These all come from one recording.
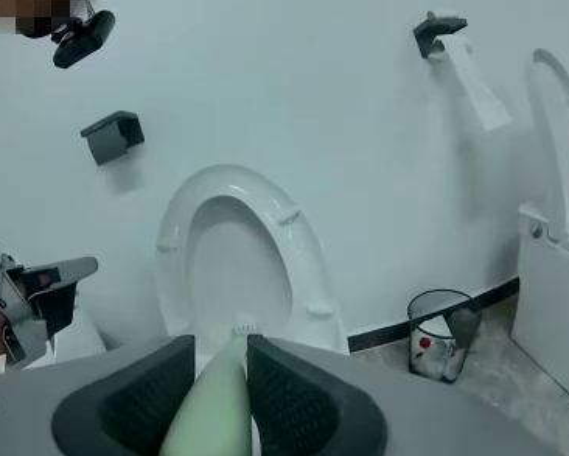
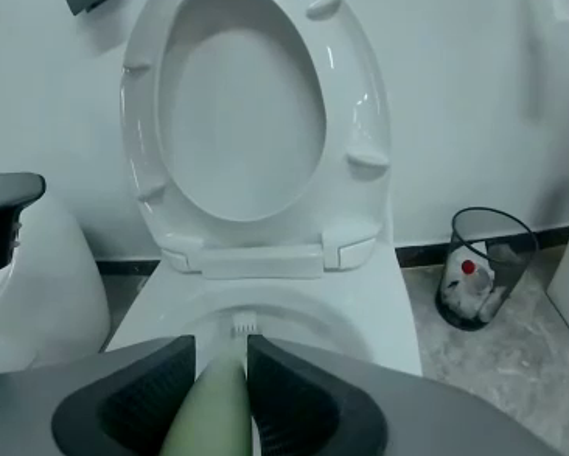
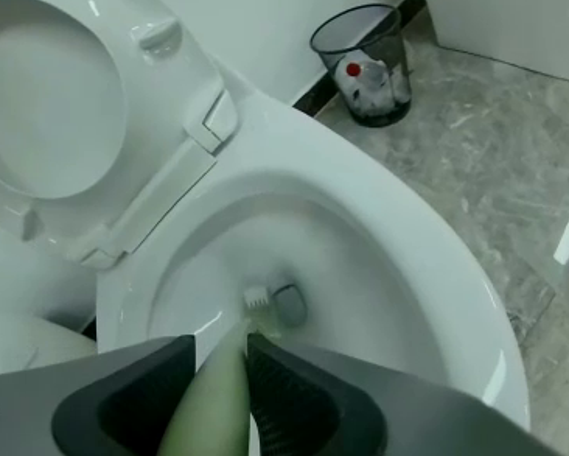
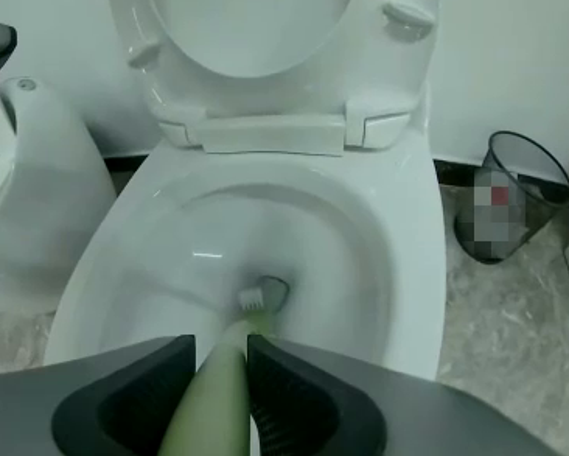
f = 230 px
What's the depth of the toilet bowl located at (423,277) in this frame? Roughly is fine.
183mm
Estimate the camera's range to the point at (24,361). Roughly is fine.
413mm
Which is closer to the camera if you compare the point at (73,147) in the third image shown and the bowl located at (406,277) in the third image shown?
the bowl located at (406,277) in the third image shown
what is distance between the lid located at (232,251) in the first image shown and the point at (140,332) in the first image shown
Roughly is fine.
741mm
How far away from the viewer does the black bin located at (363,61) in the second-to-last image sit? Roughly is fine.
494mm
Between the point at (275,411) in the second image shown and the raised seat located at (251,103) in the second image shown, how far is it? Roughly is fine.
332mm
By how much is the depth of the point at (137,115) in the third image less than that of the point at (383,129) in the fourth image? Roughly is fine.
40mm
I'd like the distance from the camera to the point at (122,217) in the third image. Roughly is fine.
250mm
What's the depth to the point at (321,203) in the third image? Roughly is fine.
205mm
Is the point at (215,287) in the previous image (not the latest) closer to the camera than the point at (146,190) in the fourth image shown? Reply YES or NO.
NO
